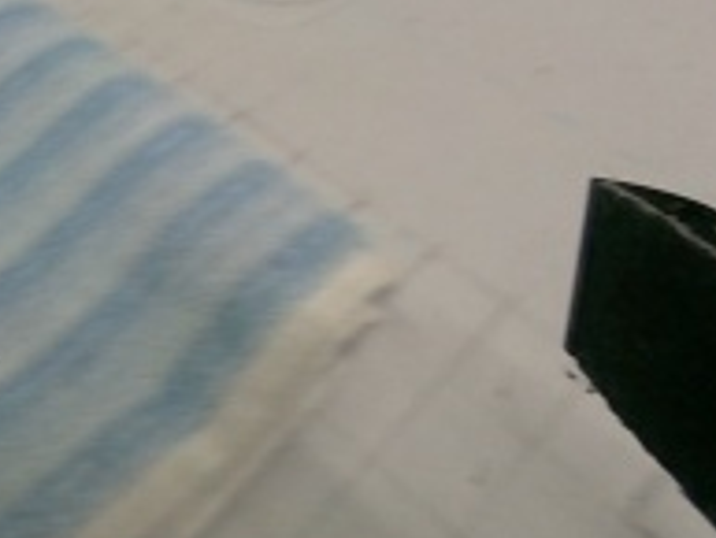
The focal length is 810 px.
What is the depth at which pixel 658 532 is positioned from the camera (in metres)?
0.16

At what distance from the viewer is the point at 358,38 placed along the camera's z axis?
8.81 inches

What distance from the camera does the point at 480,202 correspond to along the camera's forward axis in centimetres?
19.5

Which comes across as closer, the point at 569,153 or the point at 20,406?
the point at 20,406

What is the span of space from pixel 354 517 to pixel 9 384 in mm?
68

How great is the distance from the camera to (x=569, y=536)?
0.503 feet

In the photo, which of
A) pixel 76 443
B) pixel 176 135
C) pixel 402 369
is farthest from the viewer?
pixel 176 135

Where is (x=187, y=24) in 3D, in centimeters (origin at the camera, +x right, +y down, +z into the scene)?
(-4.7, -6.8, 21.6)

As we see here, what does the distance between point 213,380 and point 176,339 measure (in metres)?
0.01

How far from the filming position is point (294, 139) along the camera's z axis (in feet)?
0.65

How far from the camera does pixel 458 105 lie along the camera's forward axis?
8.44 inches

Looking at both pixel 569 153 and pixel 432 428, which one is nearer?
pixel 432 428

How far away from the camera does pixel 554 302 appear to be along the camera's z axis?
18.3 centimetres

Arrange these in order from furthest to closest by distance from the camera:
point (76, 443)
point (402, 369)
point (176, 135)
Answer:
point (176, 135) > point (402, 369) > point (76, 443)

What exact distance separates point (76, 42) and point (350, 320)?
10.8 centimetres

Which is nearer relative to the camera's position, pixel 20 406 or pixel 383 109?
pixel 20 406

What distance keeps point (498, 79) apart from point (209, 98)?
0.08 m

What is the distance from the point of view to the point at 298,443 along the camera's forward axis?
0.15 m

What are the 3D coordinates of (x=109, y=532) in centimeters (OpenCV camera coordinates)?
(-4.2, 4.5, 13.6)

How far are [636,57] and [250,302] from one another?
13.7 centimetres

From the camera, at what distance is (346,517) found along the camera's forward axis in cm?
14.7

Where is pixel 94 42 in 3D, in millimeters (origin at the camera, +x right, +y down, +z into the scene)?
(-71, -61, 206)

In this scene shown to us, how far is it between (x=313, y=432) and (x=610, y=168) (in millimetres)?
103
